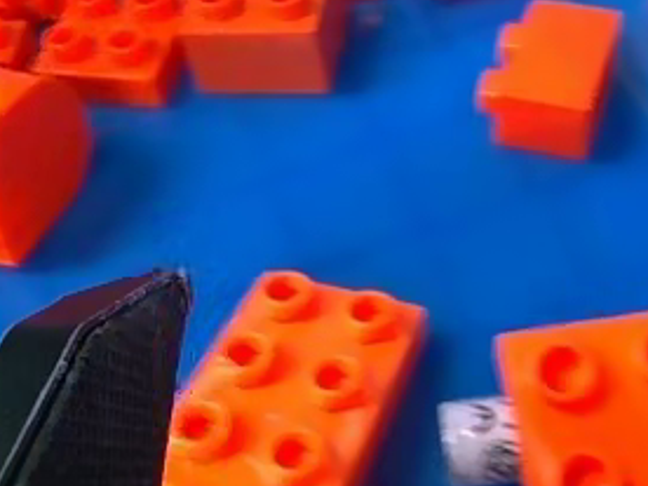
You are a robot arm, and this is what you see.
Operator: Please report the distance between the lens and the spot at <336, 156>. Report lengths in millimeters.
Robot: approximately 194 mm
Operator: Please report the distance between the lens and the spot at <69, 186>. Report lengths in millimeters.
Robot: approximately 197 mm
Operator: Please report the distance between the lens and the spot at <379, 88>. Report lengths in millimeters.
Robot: approximately 204 mm
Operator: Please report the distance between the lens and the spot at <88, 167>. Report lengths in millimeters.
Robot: approximately 203 mm
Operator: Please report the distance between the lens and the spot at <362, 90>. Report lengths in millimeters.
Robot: approximately 205 mm
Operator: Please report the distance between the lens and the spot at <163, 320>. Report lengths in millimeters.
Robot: approximately 95 mm
